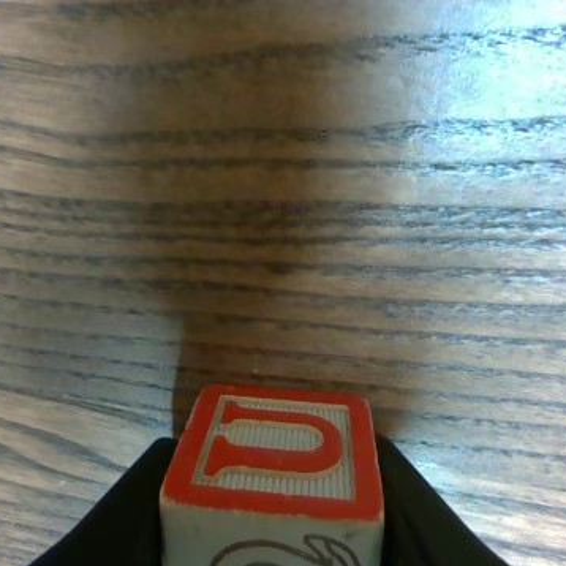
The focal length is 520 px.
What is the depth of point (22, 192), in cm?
8.7
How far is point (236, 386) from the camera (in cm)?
9.4
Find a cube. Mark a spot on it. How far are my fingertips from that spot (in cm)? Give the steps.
Where the fingertips would meet: pixel (256, 467), depth ≈ 9.5 cm
Cube: pixel (271, 490), depth ≈ 7.4 cm
Forward = object depth - fingertip depth = 7.4 - 9.5 = -2.1 cm
Right of the fingertips ≈ 0.2 cm
Down from the fingertips ≈ -0.4 cm
Straight-line distance = √(forward² + right² + down²) = √((-2.1)² + 0.2² + (-0.4)²) = 2.1 cm
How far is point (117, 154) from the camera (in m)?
0.083
